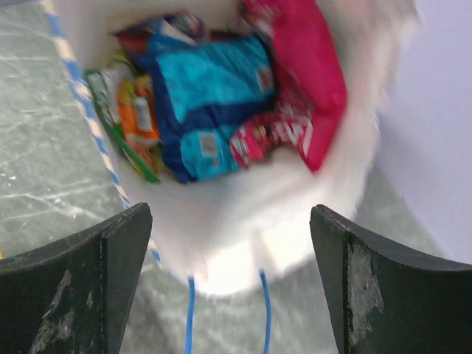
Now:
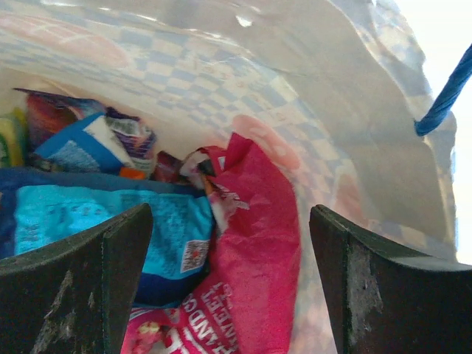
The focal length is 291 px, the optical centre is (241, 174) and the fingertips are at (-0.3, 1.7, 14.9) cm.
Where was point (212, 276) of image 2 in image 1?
[282, 86]
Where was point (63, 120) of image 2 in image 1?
[145, 38]
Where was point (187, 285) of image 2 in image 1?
[270, 100]
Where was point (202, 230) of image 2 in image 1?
[261, 59]
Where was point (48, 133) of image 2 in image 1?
[142, 50]
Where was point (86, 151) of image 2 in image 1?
[170, 46]
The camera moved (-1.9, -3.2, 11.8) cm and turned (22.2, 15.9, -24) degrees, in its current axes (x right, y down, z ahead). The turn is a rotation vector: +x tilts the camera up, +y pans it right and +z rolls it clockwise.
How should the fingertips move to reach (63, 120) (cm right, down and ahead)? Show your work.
Match in image 1: (145, 38)
Lens distortion: small
Without the rotation = (145, 38) rotated by (-22.2, -15.9, 24) degrees = (108, 108)
Parallax in x = 108 - 63 = 45 px
Pixels from centre = 108 - 241 = -133 px
Depth = (focal length * move right - pixels from centre * move ahead) / parallax = (291 * (-1.9) - (-133) * 11.8) / 45 = (-552.9 - (-1569.4)) / 45 = 1016.5 / 45 = 22.6 cm
Right of the camera: about -14.0 cm
Down from the camera: about -4.3 cm
Offset = (right, down, depth) - fingertips = (-14.0, -4.3, 22.6) - (-0.3, 1.7, 14.9) = (-13.7, -6.0, 7.7) cm
Between the fingers? no
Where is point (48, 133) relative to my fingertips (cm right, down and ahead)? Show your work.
Match in image 1: (142, 50)
Lens distortion: small
Without the rotation = (142, 50) rotated by (-22.2, -15.9, 24) degrees = (99, 115)
Parallax in x = 99 - 48 = 51 px
Pixels from centre = 99 - 241 = -142 px
Depth = (focal length * move right - pixels from centre * move ahead) / parallax = (291 * (-1.9) - (-142) * 11.8) / 51 = (-552.9 - (-1675.6)) / 51 = 1122.7 / 51 = 22.0 cm
Right of the camera: about -14.9 cm
Down from the camera: about -3.2 cm
Offset = (right, down, depth) - fingertips = (-14.9, -3.2, 22.0) - (-0.3, 1.7, 14.9) = (-14.6, -4.9, 7.1) cm
Between the fingers? no
